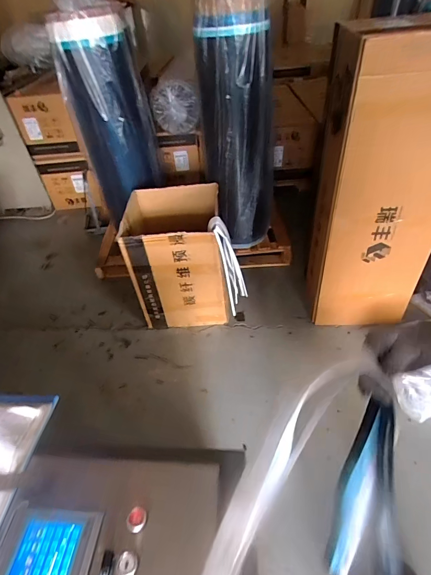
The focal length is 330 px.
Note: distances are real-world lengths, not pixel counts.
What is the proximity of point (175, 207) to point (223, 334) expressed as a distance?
0.69 meters

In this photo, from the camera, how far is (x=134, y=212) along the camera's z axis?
1.55m

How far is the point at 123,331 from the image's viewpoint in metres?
1.74

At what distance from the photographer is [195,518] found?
0.52 m

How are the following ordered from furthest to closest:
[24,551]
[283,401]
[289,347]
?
1. [289,347]
2. [283,401]
3. [24,551]

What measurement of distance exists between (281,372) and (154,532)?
110.9 cm

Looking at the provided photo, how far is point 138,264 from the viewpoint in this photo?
1.47m

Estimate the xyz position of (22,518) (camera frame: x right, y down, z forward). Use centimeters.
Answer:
(-30.3, 36.3, 52.4)

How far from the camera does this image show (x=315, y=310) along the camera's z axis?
67.07 inches

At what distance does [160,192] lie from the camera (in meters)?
1.64

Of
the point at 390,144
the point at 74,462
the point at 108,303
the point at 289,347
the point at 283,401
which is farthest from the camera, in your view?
the point at 108,303

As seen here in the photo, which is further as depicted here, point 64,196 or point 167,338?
point 64,196

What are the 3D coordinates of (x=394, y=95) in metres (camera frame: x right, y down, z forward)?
(0.598, -0.643, 1.115)

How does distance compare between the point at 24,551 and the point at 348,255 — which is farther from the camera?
the point at 348,255

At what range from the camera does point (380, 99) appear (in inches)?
43.71

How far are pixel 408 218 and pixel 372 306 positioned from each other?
19.47 inches

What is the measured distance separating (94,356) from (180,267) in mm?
610

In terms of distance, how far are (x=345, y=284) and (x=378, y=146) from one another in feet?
2.00

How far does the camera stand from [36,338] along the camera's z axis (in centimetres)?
165.8

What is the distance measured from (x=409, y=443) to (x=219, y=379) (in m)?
0.80

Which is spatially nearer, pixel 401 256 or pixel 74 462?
pixel 74 462

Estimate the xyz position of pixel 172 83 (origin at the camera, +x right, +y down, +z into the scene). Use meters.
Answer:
(-0.259, -1.240, 2.023)

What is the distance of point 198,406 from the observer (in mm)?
1430
